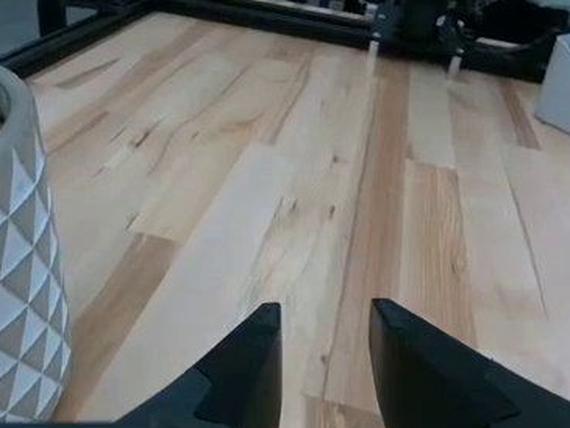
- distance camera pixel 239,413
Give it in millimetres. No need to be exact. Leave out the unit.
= 59
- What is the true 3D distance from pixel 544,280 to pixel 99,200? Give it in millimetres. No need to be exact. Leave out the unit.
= 298
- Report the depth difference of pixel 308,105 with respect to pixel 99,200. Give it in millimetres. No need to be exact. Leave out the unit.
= 181
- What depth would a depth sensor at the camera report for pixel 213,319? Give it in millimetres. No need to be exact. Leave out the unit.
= 265
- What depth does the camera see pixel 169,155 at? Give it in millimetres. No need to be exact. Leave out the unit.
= 398
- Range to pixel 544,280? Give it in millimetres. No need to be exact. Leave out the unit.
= 329
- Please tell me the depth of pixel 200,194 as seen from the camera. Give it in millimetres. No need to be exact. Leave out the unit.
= 358
